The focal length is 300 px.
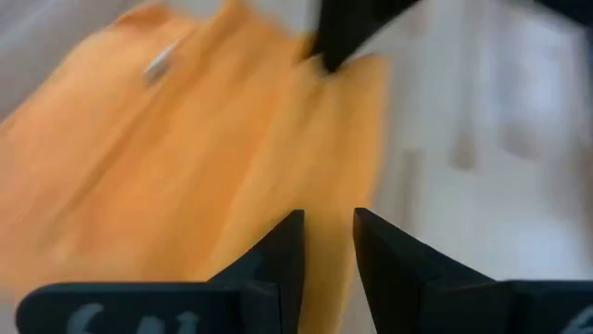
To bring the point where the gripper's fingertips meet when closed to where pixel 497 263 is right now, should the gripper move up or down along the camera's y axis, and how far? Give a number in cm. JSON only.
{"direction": "down", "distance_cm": 3.2}

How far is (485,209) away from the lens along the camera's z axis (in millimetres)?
176

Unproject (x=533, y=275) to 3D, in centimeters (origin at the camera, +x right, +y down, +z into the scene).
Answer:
(12.9, 5.8, 16.3)

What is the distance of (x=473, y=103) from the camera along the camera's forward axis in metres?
0.21

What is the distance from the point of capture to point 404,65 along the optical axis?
216 mm

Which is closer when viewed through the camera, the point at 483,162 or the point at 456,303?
the point at 456,303

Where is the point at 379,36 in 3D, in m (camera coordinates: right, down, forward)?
(0.060, -0.100, 0.223)

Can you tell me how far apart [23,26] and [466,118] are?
274 mm

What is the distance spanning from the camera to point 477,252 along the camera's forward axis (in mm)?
162

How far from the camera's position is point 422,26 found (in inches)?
9.56

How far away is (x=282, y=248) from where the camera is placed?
73mm

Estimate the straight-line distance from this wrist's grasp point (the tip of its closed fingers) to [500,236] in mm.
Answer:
123

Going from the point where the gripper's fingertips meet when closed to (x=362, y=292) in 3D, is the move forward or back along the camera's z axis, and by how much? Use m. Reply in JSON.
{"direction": "forward", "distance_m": 0.024}

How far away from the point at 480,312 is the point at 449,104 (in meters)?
0.20

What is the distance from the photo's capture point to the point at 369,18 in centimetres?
15.2

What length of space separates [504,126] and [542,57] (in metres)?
0.11

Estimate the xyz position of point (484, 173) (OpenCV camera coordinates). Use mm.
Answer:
(117, 2, 188)

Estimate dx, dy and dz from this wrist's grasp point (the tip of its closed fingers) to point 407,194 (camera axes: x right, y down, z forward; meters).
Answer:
(0.051, -0.005, 0.059)

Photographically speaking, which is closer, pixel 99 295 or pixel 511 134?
pixel 99 295

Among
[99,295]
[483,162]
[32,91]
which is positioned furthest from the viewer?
[483,162]

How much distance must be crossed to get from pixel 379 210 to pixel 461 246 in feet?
0.16

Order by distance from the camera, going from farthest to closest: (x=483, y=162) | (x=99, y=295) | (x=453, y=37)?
(x=453, y=37)
(x=483, y=162)
(x=99, y=295)

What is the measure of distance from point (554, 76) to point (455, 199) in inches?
6.92

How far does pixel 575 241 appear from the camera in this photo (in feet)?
0.59

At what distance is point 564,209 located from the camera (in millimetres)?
189
